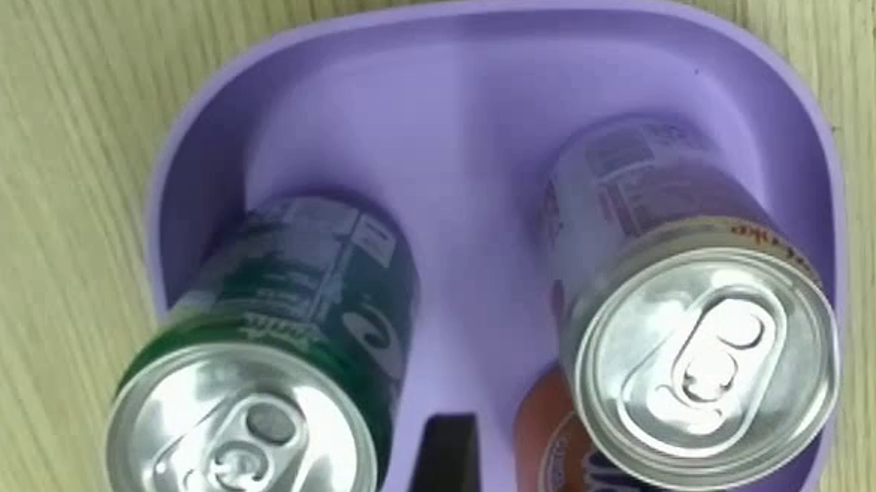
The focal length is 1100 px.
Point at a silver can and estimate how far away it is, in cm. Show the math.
Pixel: (688, 292)
Edges: (561, 345), (803, 255)
Size in pixels = √((803 - 561)² + (345 - 255)²) = 258 px
True size ≈ 5.1 cm
Distance from the camera = focal length × true size / size in pixels = 1100 × 5.1 / 258 = 21.7 cm
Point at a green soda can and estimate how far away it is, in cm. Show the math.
Pixel: (250, 423)
Edges: (150, 341), (393, 421)
Size in pixels = √((393 - 150)² + (421 - 341)²) = 256 px
True size ≈ 4.9 cm
Distance from the camera = focal length × true size / size in pixels = 1100 × 4.9 / 256 = 21.1 cm
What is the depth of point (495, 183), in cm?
30.6
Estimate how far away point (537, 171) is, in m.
0.305
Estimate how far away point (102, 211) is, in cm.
30.4
